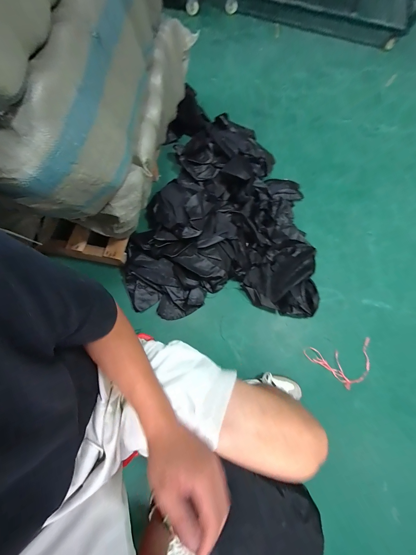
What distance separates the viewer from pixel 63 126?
47.1cm

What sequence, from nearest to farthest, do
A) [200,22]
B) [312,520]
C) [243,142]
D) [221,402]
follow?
1. [221,402]
2. [312,520]
3. [243,142]
4. [200,22]

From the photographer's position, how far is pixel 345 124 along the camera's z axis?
1261 mm

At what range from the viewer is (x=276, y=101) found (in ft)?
4.33

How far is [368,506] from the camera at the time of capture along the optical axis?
860 millimetres

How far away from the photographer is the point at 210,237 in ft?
3.13

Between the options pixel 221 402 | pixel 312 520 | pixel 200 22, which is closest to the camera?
pixel 221 402

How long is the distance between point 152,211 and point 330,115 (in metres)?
1.18

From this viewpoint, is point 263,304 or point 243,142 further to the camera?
point 243,142

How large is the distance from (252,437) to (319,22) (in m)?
2.37

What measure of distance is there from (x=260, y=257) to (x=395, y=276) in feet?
2.08

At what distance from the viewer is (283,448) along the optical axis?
37.4 centimetres

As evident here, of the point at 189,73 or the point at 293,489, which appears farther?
the point at 189,73

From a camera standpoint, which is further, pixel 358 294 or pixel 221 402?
pixel 358 294

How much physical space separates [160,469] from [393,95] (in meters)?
2.05

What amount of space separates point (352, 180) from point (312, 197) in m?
0.26

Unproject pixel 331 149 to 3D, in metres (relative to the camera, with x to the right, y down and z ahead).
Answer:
(0.680, -0.705, 1.229)

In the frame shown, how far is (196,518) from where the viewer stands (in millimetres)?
258

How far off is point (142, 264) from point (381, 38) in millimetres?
2072

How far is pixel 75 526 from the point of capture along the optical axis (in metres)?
0.37

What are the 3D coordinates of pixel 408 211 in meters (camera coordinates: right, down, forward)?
(1.019, -0.337, 1.134)

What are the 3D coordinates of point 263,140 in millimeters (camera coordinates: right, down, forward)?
(301, -748, 1214)

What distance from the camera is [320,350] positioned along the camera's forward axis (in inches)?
36.39
